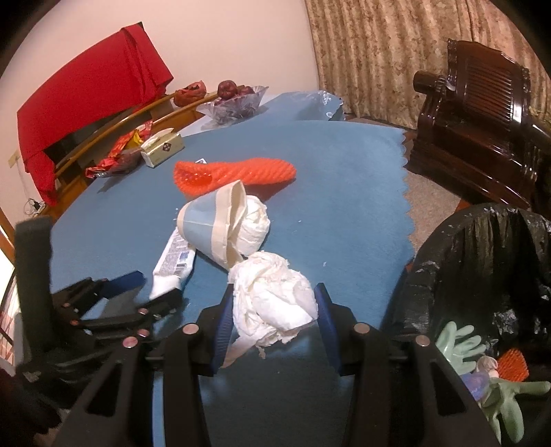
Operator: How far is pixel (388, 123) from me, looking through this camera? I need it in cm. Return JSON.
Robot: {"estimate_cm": 169.4}
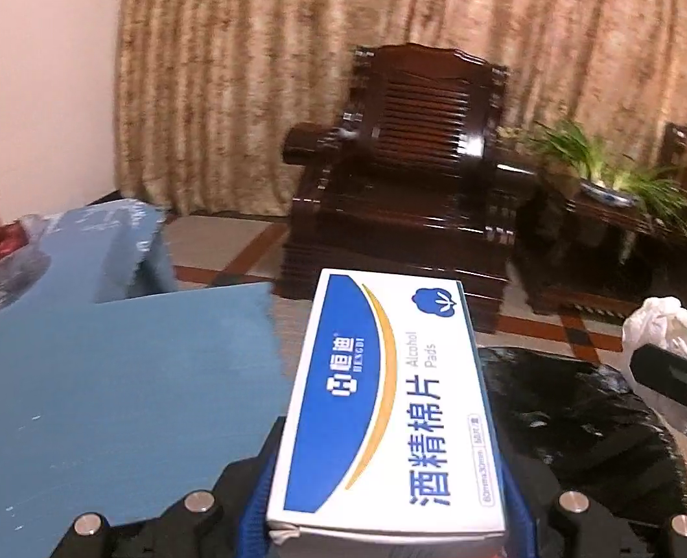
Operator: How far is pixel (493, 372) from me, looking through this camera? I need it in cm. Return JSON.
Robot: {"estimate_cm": 40.1}
